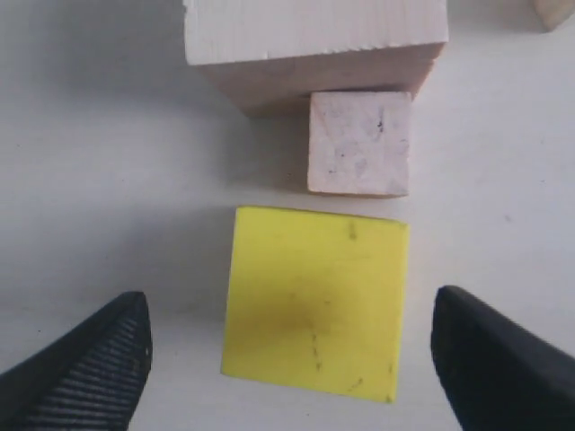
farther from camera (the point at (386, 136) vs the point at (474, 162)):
The point at (474, 162)
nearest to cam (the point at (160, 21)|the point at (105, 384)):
The point at (105, 384)
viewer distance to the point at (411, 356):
20.6cm
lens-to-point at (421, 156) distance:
20.7cm
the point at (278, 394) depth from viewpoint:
21.5cm
